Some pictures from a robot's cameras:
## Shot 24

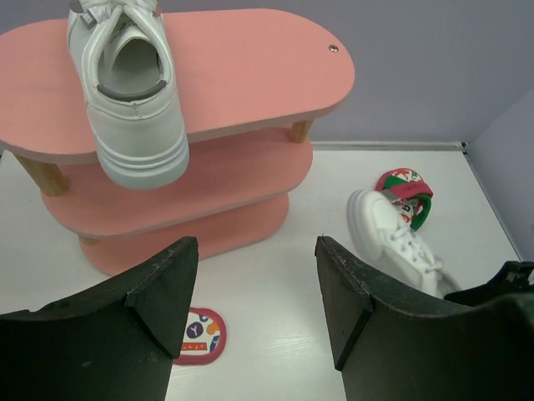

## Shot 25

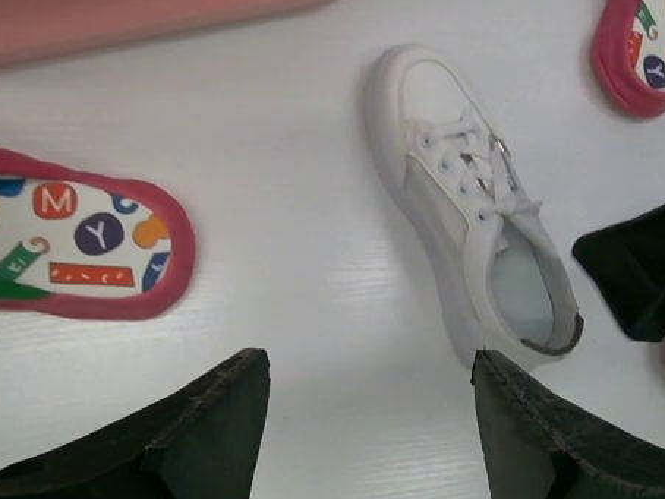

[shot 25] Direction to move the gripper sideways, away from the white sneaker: left.
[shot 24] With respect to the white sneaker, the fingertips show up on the right side of the frame.
